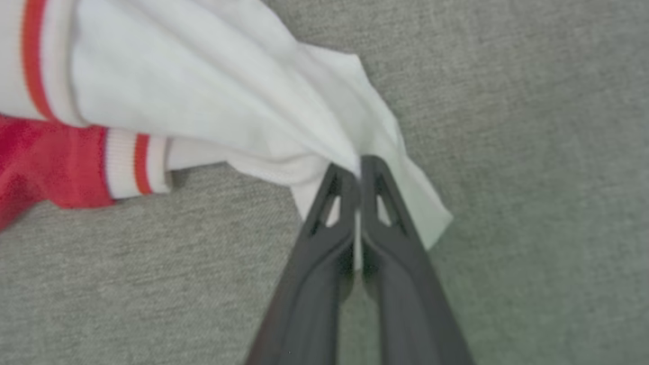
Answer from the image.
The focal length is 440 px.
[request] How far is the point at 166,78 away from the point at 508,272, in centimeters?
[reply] 10.1
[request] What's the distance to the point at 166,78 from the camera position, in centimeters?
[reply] 10.3
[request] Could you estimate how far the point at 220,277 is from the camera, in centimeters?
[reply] 13.1
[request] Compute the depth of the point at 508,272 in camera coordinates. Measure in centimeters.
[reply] 11.9
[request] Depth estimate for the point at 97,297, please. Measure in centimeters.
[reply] 13.7
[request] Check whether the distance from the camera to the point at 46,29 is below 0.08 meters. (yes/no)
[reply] No
